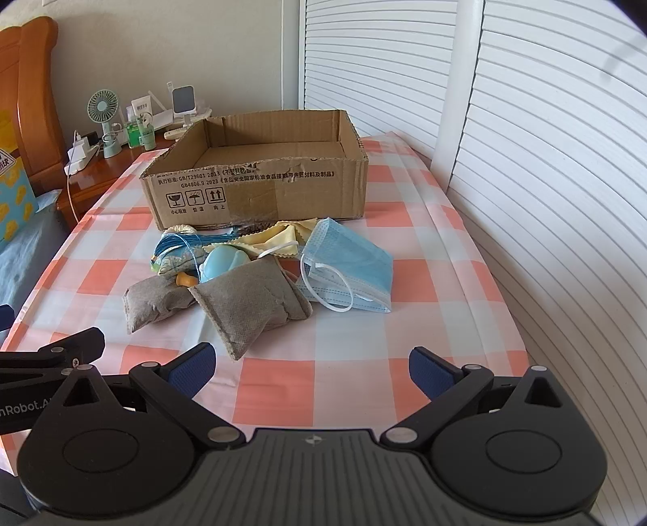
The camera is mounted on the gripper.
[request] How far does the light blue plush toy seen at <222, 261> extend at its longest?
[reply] 39 mm.
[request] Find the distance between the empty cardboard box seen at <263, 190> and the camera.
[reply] 312 mm.
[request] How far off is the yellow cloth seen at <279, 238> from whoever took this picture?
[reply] 267 mm.
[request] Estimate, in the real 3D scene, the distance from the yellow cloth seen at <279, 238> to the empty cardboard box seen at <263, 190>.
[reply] 77 mm.
